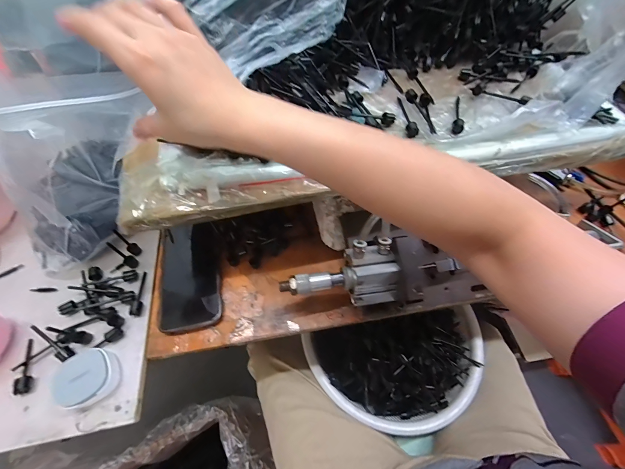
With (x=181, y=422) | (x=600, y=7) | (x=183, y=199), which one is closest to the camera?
(x=183, y=199)

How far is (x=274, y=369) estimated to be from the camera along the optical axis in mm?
476

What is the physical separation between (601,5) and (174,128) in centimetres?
53.2

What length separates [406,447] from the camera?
47.3 centimetres

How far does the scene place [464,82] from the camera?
1.373 feet

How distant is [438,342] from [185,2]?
1.970 ft

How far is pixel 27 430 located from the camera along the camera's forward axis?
0.281m

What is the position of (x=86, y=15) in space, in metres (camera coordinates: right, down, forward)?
(-0.154, -0.149, 0.179)

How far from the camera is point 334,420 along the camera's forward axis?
1.368 feet

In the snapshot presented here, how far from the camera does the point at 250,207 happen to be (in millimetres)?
286

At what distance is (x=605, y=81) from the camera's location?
30.4cm

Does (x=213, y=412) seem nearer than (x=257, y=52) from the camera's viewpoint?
No

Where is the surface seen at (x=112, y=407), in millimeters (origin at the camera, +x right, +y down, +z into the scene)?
(-226, 195, 297)

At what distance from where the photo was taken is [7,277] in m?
0.361

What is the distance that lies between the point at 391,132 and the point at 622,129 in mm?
318

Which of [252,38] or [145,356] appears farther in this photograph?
[145,356]

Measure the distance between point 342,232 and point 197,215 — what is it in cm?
19.9

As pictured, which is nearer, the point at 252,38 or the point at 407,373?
the point at 252,38

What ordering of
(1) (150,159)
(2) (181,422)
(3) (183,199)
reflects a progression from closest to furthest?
(3) (183,199), (1) (150,159), (2) (181,422)

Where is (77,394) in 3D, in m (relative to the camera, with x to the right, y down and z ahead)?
(-0.252, 0.172, 0.283)

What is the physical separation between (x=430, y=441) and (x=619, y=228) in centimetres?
49.8

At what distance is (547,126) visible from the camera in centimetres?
32.9

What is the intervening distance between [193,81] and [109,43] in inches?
2.22
